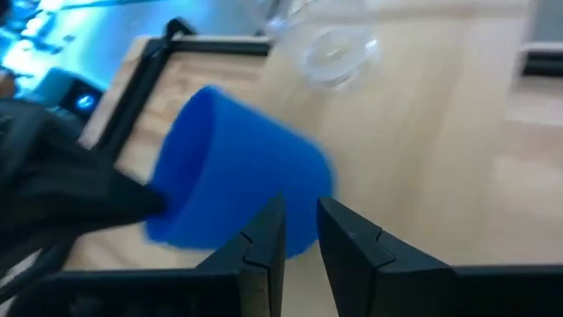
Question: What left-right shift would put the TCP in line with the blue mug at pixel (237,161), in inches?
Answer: left 1.2 inches

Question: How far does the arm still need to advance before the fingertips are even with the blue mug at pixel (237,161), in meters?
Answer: 0.033 meters

